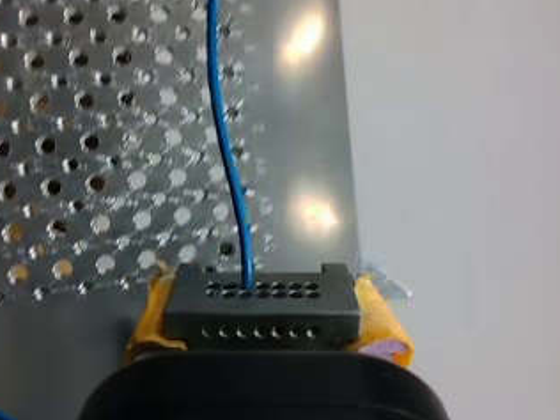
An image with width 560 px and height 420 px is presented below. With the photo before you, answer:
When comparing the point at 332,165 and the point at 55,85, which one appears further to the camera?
the point at 332,165

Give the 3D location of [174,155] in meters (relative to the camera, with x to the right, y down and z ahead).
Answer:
(-0.052, -0.027, 0.263)

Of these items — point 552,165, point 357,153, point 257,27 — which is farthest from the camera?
point 552,165

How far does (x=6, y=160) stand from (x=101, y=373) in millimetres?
112

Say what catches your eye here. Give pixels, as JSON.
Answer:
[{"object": "connector", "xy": [263, 311]}]

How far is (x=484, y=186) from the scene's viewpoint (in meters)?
0.32

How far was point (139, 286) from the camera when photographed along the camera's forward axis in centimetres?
26.1

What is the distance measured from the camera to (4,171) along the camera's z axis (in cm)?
24.5

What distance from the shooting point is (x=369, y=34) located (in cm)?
29.9

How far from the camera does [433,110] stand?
0.31m

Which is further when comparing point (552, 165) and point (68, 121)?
point (552, 165)

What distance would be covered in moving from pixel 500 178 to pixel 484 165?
0.042ft

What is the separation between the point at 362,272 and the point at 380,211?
0.04 meters

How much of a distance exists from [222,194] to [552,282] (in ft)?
0.70

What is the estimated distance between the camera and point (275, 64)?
0.28 metres

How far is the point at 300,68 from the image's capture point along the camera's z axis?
0.28 metres

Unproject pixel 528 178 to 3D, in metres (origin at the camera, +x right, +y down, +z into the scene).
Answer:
(0.148, -0.019, 0.328)

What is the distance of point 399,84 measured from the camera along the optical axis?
0.30m
